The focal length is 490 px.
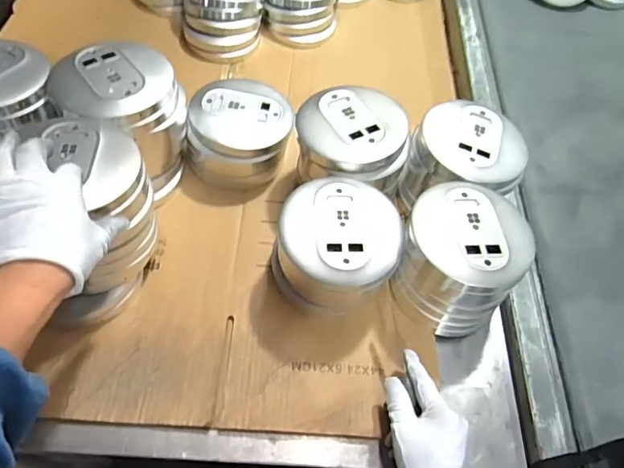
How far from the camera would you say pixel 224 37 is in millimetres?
832

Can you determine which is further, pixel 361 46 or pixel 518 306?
pixel 361 46

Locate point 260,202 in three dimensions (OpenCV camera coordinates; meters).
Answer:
(-0.066, -0.041, 0.637)

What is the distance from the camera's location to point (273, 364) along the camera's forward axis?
1.753ft

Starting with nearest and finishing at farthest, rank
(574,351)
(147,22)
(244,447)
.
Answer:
1. (244,447)
2. (574,351)
3. (147,22)

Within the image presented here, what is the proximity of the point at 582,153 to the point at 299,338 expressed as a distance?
483 millimetres

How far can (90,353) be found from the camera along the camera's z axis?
52.1cm

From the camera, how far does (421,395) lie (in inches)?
18.64

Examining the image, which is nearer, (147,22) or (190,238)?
(190,238)

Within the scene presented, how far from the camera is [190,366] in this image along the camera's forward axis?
52.5 centimetres

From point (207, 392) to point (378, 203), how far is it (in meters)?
0.27

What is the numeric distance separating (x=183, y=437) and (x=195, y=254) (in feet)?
0.68

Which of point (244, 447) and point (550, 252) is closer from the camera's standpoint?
point (244, 447)

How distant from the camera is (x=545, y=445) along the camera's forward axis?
1.658 feet

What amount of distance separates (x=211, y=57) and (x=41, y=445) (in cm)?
62.6

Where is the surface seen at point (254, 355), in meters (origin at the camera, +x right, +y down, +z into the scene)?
(-0.063, 0.133, 0.538)

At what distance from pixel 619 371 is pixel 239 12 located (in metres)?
0.76

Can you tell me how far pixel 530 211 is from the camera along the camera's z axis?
2.131 ft

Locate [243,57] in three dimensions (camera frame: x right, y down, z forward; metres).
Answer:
(-0.118, -0.303, 0.840)

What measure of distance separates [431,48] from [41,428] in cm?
80.7

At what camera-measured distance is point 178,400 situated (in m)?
0.51

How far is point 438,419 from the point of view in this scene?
0.45 meters

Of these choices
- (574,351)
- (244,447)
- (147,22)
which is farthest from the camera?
(147,22)
